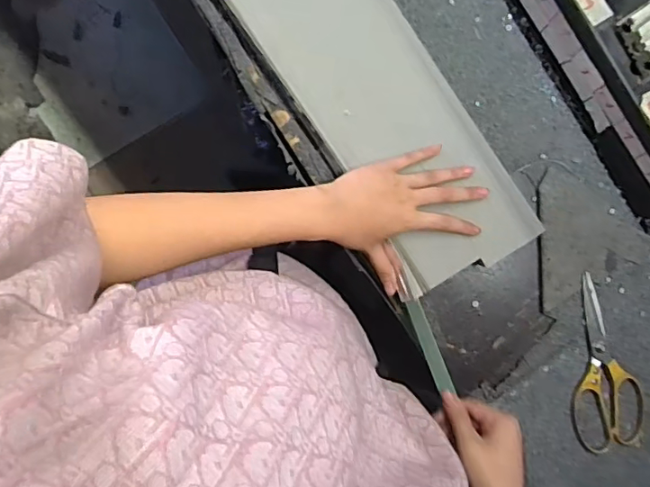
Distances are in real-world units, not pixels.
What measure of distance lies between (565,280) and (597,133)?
167 mm

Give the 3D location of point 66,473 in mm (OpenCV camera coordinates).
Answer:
(-80, 71, 175)

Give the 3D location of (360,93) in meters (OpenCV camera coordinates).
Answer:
(0.037, -0.154, 0.534)

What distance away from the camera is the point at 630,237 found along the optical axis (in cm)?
60.1

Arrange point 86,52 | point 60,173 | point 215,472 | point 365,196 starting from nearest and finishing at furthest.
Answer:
point 215,472, point 60,173, point 365,196, point 86,52

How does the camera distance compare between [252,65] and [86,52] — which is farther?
[86,52]

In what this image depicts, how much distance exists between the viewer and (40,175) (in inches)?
11.83

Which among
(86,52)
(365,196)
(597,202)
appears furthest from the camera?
(86,52)

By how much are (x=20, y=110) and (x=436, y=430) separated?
4.668 feet

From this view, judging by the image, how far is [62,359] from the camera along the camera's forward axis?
21.0cm

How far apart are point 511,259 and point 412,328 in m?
0.14

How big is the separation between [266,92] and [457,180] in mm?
217

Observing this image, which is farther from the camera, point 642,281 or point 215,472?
point 642,281

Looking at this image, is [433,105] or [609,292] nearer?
[433,105]

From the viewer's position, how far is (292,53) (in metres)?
0.52

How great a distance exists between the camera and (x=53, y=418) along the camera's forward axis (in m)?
0.19

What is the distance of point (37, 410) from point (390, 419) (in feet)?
0.73

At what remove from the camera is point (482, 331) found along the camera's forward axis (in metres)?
0.59

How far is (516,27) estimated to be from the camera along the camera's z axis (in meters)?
0.56

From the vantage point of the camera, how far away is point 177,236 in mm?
433

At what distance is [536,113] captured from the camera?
0.57m

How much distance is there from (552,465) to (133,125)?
132.1 centimetres

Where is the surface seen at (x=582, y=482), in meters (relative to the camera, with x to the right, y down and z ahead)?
(0.293, 0.270, 0.612)
